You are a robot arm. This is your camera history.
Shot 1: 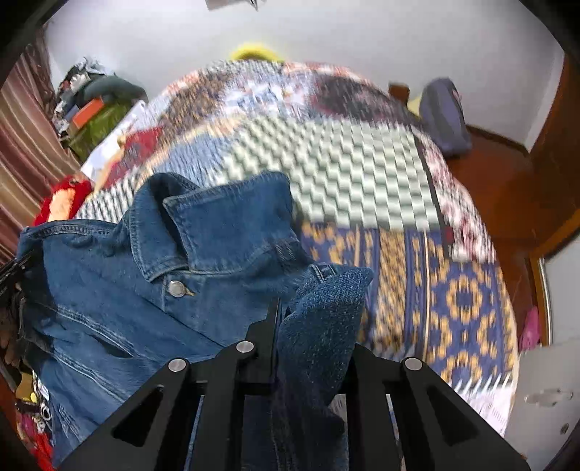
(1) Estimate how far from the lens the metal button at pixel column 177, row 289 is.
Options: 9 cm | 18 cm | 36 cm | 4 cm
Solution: 18 cm
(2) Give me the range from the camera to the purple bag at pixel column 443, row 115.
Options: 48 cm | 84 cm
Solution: 84 cm
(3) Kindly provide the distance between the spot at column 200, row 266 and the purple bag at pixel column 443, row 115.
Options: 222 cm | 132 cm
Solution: 132 cm
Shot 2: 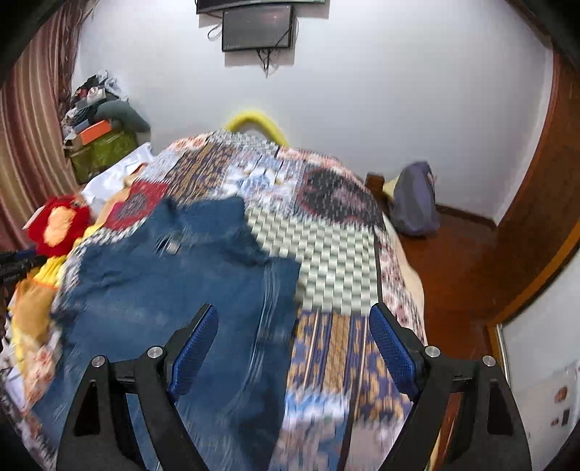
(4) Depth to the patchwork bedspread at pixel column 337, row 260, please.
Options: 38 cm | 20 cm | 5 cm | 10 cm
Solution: 38 cm
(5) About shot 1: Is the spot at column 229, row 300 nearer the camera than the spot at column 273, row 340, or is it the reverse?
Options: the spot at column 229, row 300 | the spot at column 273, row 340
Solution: the spot at column 273, row 340
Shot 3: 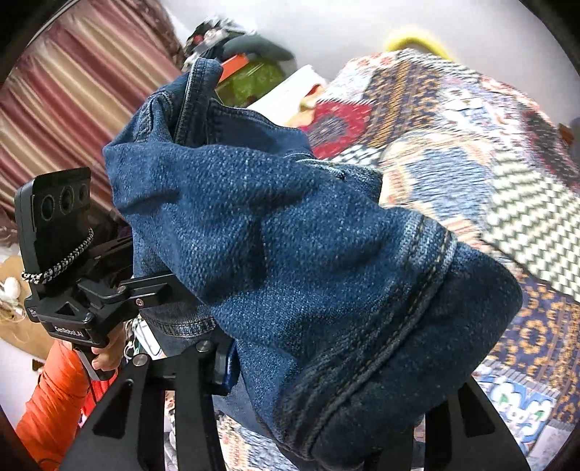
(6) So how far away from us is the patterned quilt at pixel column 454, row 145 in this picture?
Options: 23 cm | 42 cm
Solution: 23 cm
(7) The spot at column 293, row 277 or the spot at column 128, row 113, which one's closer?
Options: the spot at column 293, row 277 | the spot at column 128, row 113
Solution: the spot at column 293, row 277
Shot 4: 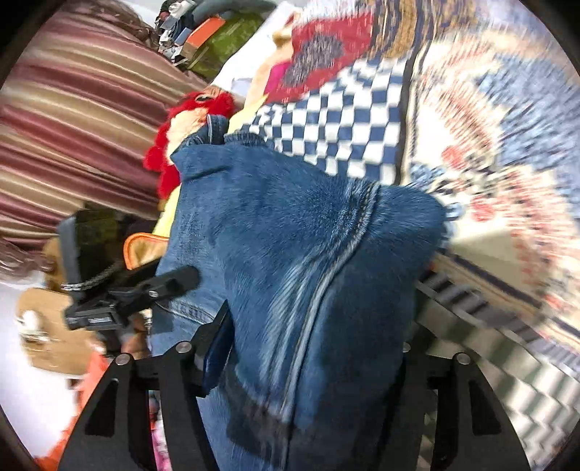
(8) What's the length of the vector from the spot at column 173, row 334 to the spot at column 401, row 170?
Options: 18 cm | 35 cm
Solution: 18 cm
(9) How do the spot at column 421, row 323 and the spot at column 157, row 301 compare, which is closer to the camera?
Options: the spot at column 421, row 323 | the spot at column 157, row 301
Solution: the spot at column 421, row 323
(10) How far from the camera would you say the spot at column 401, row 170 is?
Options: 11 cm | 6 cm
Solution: 11 cm
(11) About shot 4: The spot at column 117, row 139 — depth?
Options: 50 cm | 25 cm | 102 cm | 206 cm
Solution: 102 cm
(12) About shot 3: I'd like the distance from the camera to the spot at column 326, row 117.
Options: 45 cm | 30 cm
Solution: 45 cm
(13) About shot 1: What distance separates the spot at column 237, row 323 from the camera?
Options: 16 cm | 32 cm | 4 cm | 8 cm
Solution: 16 cm
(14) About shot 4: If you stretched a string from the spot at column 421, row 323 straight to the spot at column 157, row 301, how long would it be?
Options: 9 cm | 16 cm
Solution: 16 cm
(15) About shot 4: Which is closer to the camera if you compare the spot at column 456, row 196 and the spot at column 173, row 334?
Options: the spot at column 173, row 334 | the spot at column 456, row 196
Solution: the spot at column 456, row 196
